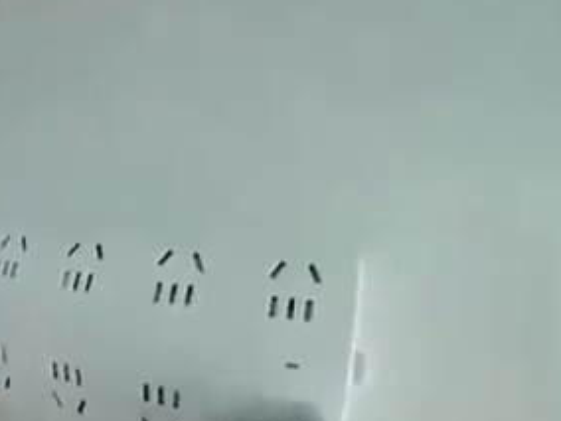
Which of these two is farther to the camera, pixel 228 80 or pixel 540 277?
pixel 228 80

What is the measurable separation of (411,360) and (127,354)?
0.121 meters

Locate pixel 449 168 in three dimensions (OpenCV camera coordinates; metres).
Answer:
(0.079, -0.021, 0.186)

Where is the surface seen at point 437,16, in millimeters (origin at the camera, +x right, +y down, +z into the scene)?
(89, -114, 210)

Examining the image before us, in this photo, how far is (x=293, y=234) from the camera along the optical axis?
0.607ft

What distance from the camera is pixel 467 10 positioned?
210 mm

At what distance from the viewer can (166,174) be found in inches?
7.90

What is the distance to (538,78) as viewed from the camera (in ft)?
0.639

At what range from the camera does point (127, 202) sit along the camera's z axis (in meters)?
0.198

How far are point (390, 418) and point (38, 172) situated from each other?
0.225 meters

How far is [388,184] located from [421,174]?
0.68 inches

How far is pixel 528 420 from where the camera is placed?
5.93 inches

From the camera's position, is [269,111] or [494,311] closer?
[494,311]

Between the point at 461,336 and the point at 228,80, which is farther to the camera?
the point at 228,80

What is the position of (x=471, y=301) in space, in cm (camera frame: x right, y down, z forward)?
(8.5, 3.8, 16.9)

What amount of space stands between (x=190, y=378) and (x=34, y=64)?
0.758 feet

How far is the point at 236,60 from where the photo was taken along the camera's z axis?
214 mm

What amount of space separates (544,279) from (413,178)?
8.0 centimetres

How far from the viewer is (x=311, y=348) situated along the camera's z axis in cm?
14.7

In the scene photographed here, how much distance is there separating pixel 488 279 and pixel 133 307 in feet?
0.510

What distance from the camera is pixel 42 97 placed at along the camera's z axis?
0.227m
